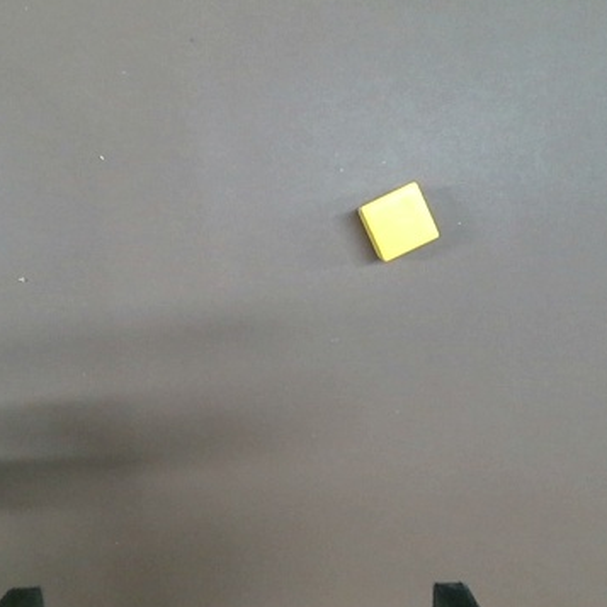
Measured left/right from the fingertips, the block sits 11.1 cm right.
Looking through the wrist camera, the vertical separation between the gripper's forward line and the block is 12.6 cm up.
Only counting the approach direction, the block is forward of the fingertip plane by 40.0 cm.
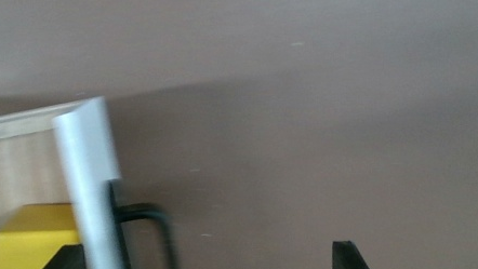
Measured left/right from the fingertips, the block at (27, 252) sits 13.5 cm left.
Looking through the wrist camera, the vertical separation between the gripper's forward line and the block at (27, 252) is 6.4 cm down.
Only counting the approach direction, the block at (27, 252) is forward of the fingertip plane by 12.2 cm.
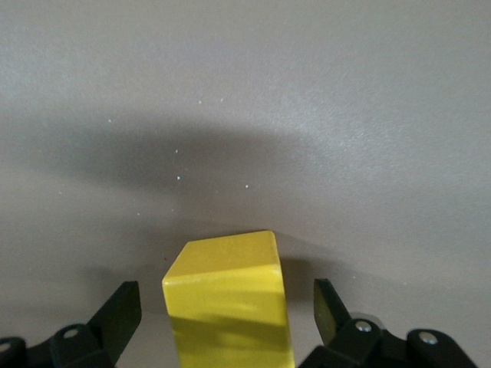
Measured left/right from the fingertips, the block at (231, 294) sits 0.4 cm right.
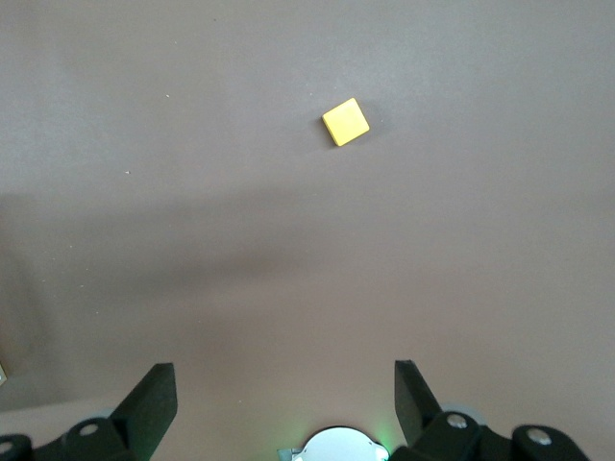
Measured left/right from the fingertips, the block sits 6.3 cm right.
